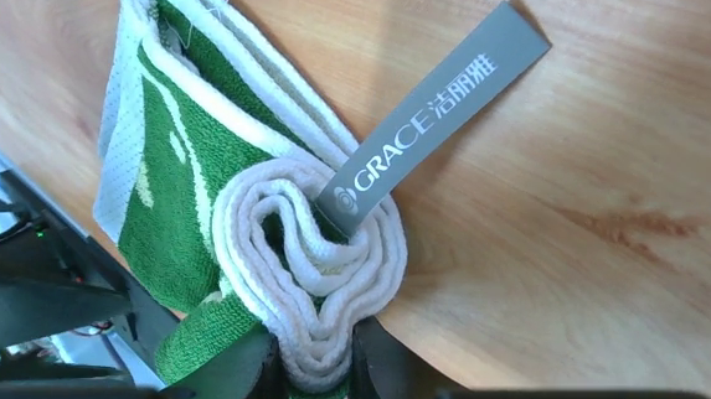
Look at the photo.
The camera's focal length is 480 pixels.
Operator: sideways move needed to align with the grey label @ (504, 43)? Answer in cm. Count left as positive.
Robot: -3
